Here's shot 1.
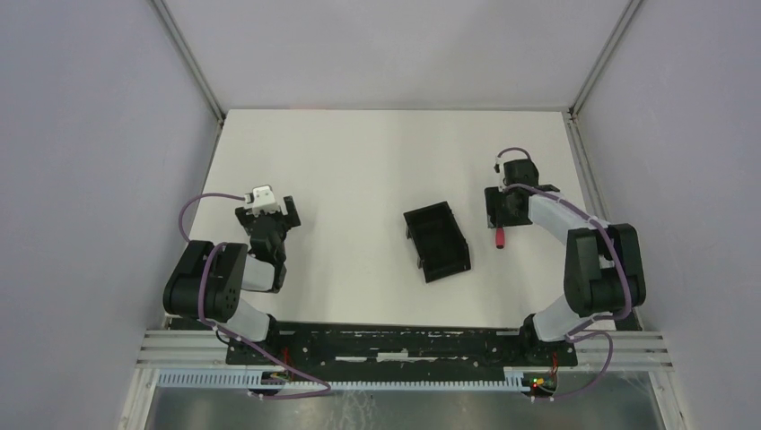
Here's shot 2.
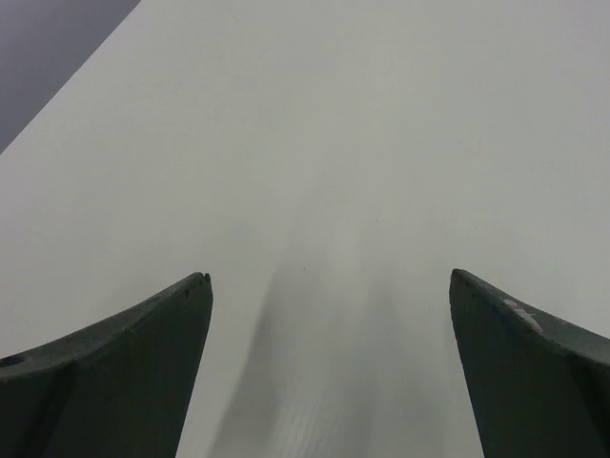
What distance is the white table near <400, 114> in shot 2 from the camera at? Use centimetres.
27.3
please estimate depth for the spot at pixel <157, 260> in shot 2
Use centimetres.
23.2
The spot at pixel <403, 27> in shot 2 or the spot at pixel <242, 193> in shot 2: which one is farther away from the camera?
spot at pixel <403, 27> in shot 2
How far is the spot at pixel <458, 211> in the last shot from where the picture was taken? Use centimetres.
23.3
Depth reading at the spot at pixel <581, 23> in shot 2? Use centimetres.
30.9
